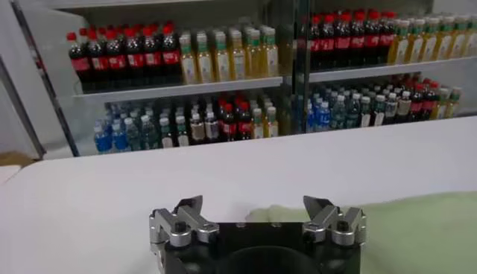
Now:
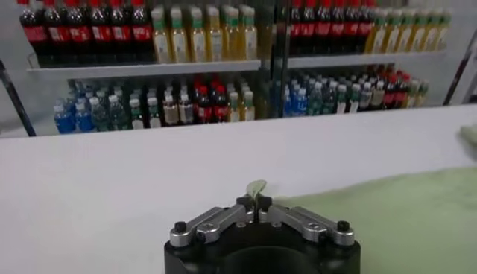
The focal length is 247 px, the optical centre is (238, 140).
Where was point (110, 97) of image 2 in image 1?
[142, 117]
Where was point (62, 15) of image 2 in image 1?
[103, 46]
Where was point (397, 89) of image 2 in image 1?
[425, 98]
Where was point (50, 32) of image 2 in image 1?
[92, 62]
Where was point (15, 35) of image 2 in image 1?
[64, 67]
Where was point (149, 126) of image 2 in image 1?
[177, 143]
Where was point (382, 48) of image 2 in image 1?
[406, 57]
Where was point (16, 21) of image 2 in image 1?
[65, 54]
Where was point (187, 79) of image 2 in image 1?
[212, 97]
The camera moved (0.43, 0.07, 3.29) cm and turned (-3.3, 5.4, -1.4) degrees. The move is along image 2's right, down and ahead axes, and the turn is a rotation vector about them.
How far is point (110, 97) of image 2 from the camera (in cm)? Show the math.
Same point in image 1: (142, 117)
Lens distortion: small
Without the rotation = (142, 117) rotated by (3.3, -5.4, 1.4) degrees = (114, 98)
Shift in x = 114 - 110 = 4 px, too small to triangulate
Estimated depth ~ 100.9 cm
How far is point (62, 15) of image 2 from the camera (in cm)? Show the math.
Same point in image 1: (103, 46)
Lens distortion: small
Without the rotation = (103, 46) rotated by (3.3, -5.4, 1.4) degrees = (70, 19)
Shift in x = 70 - 62 = 8 px, too small to triangulate
Estimated depth ~ 85.1 cm
